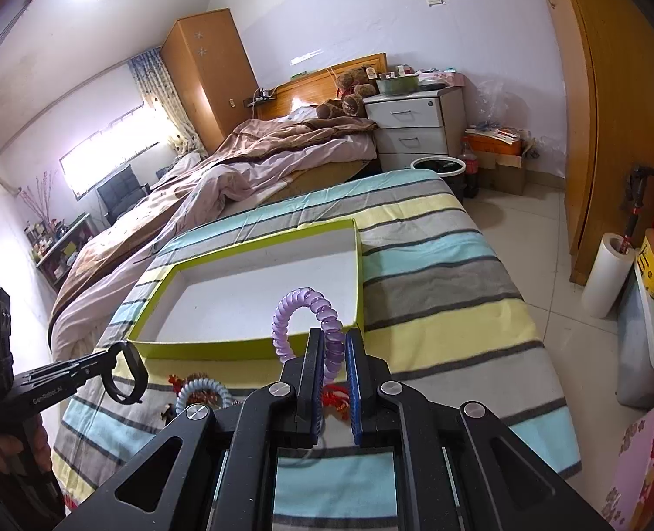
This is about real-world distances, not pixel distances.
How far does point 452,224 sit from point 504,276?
0.100m

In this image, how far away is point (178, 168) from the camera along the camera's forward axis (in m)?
2.346

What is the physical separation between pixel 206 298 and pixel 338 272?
0.176 m

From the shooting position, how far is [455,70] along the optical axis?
1.030 m

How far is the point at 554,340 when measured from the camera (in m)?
0.563

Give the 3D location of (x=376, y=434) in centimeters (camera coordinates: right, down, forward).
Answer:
(1.3, 4.4, 6.0)

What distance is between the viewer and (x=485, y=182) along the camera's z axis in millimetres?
1224

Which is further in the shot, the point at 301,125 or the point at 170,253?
the point at 301,125

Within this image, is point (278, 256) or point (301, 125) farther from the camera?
point (301, 125)

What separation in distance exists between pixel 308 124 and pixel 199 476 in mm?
1560

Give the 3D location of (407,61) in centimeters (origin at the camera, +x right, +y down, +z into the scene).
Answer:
(48.9, -125.9, 124.3)

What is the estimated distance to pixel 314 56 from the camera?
1.649 m

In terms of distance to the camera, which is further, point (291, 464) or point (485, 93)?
point (485, 93)

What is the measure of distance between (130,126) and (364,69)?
8.280 feet

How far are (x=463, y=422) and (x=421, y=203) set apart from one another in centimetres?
32.8

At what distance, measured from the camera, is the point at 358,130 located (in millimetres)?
1191

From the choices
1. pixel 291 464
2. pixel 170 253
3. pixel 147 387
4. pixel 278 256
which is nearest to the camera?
pixel 291 464

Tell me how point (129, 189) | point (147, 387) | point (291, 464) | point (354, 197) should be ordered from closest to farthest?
point (291, 464)
point (147, 387)
point (354, 197)
point (129, 189)

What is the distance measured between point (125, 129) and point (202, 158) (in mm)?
1037

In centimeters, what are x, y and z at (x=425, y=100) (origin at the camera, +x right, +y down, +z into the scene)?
(42.6, -72.4, 95.3)

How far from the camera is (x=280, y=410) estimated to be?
6.7 cm

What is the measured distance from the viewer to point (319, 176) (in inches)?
44.61

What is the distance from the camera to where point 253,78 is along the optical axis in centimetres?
212.6
